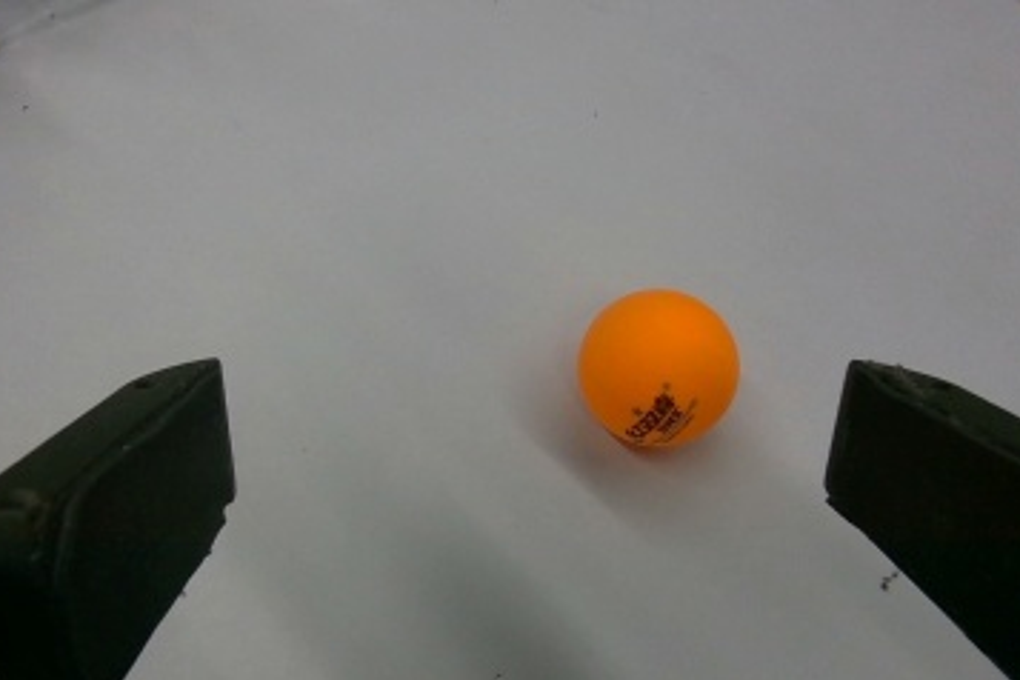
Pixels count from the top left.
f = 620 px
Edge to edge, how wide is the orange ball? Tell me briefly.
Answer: roughly 3.8 cm
